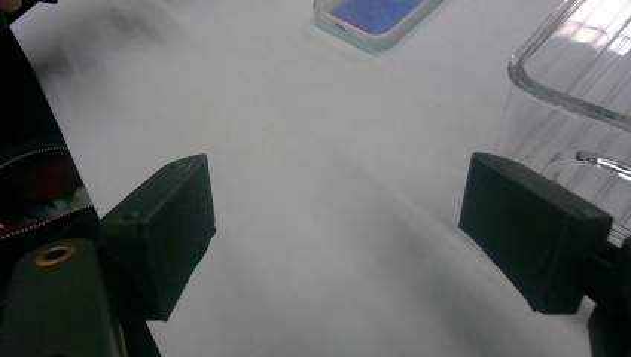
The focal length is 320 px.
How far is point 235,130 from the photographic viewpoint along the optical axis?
0.211 meters

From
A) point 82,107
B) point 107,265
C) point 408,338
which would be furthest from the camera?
point 82,107

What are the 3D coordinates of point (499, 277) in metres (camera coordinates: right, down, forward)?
(0.072, 0.039, 0.126)

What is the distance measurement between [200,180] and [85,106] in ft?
0.872

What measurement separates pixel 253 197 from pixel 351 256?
0.217ft

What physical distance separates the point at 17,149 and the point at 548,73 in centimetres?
38.4

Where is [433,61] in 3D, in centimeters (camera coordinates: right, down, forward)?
(6.9, -6.8, 18.7)

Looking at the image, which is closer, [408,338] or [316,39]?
[408,338]

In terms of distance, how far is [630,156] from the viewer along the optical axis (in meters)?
0.130

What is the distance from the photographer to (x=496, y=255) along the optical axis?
8.7 centimetres

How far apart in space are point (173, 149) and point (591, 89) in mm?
237

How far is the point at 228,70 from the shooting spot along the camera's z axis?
0.800 ft

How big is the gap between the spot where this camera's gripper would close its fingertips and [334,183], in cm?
5.7

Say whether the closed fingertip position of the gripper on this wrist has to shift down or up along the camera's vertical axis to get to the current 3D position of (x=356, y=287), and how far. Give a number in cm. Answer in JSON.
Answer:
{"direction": "down", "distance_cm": 4.1}

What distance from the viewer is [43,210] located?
0.280 m

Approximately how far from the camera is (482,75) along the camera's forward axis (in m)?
0.172

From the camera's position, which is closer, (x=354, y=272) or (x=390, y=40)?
(x=354, y=272)

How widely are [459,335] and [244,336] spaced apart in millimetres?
91

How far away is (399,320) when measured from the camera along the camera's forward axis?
0.425ft

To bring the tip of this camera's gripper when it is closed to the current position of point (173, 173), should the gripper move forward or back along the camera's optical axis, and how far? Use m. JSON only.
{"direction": "back", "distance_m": 0.027}

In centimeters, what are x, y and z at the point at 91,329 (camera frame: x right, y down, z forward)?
(-3.3, 2.3, 4.8)

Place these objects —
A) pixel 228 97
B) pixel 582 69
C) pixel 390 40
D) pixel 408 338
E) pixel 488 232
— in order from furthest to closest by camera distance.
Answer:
pixel 228 97 > pixel 390 40 > pixel 582 69 > pixel 408 338 > pixel 488 232

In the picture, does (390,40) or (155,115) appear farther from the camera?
(155,115)

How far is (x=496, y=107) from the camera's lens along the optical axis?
0.526ft

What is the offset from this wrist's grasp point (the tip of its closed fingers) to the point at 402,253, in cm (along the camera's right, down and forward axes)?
(3.0, 2.7, 2.9)

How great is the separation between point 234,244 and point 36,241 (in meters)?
0.140

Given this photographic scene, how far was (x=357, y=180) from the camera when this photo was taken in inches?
6.52
